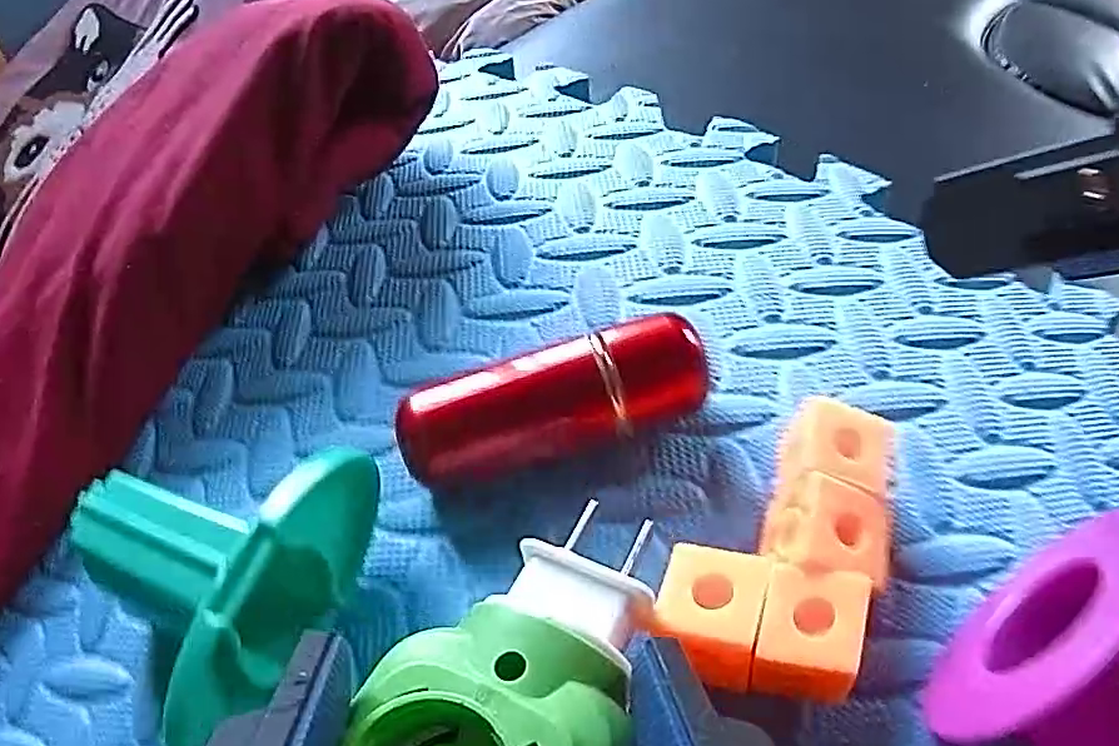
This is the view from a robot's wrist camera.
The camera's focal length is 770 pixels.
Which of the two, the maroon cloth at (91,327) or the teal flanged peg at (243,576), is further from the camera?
maroon cloth
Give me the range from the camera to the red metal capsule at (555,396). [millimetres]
169
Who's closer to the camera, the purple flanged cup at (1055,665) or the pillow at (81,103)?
purple flanged cup
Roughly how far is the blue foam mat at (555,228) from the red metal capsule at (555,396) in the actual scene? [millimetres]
94
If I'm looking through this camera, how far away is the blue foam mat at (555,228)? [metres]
0.241
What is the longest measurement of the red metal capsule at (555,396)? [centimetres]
7.2
